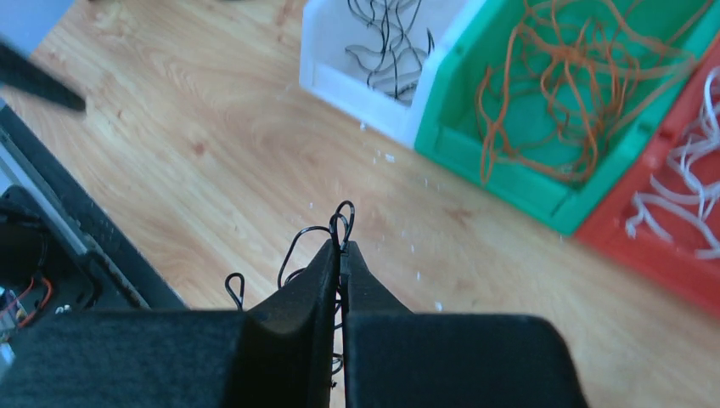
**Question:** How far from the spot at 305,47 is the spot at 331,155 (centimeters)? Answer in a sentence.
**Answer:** Between the spot at 331,155 and the spot at 305,47, the distance is 9.2 centimeters.

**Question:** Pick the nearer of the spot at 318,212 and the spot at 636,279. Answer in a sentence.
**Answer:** Out of the spot at 318,212 and the spot at 636,279, closest to the camera is the spot at 636,279.

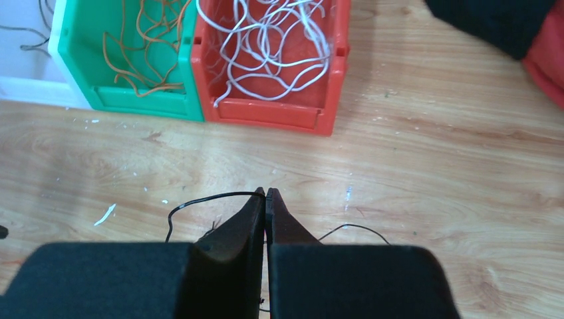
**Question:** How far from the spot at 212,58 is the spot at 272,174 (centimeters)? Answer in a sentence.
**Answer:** Between the spot at 272,174 and the spot at 212,58, the distance is 12.3 centimeters.

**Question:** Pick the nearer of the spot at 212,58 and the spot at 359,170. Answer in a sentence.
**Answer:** Out of the spot at 212,58 and the spot at 359,170, closest to the camera is the spot at 212,58.

